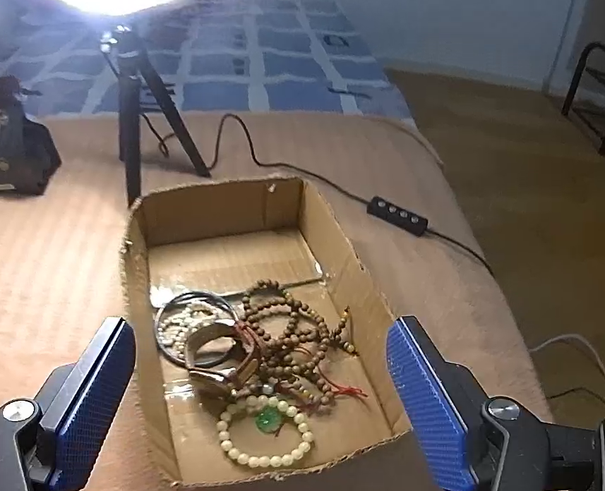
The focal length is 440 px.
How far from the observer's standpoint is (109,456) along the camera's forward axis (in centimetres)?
26.1

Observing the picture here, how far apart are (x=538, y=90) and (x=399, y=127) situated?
1631mm

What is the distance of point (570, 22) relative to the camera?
1549 millimetres

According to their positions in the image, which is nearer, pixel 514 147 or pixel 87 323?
pixel 87 323

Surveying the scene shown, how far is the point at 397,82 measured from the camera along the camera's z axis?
159.8 cm

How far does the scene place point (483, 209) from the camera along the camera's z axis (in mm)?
1087

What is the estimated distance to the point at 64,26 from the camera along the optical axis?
94.1cm

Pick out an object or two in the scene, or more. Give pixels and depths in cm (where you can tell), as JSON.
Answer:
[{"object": "open cardboard box", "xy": [341, 227]}, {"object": "leather strap bracelet", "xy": [223, 354]}, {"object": "green pendant", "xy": [266, 418], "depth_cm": 29.3}]

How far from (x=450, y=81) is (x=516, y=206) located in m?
0.835

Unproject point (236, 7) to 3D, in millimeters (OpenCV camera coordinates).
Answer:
(-171, -646, 1044)

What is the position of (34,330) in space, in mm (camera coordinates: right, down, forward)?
(-230, 79, 321)

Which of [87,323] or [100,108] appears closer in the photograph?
[87,323]

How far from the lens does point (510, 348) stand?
1.227 feet

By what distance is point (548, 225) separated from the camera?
106.7 centimetres

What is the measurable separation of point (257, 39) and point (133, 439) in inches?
34.91

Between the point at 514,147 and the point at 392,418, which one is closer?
the point at 392,418

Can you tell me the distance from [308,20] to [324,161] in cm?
74.7

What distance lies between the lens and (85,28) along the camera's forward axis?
3.015 feet
